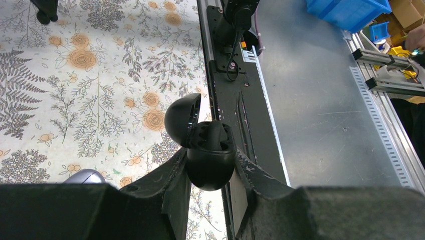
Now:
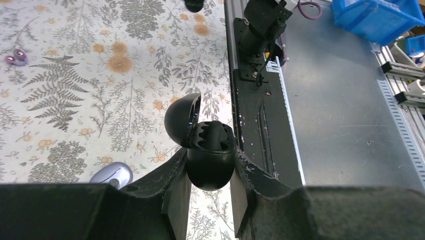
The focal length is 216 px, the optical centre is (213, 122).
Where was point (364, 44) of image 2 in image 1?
[335, 31]
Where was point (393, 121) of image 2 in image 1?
[365, 107]
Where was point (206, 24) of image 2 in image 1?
[177, 12]
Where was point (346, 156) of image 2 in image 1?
[325, 143]
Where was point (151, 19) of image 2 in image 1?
[115, 8]
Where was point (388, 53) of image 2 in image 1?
[357, 40]
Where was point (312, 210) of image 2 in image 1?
on the gripper
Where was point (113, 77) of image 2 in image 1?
[75, 74]
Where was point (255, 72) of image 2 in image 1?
[232, 63]
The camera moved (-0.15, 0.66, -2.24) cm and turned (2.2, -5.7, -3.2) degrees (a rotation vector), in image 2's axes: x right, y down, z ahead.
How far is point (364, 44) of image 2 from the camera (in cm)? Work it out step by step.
In image 1: (335, 31)
Lens distortion: small
Corrected for the turn = (335, 31) rotated by (-2.2, 5.7, 3.2) degrees = (368, 43)
Parallax in x = 368 - 364 = 4 px, too small to triangulate
Estimated depth: about 70.4 cm
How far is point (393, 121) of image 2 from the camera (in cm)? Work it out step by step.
In image 1: (365, 107)
Lens distortion: small
Corrected for the turn = (365, 107) rotated by (-2.2, 5.7, 3.2) degrees = (400, 124)
Parallax in x = 400 - 393 = 7 px, too small to triangulate
Estimated depth: about 58.4 cm
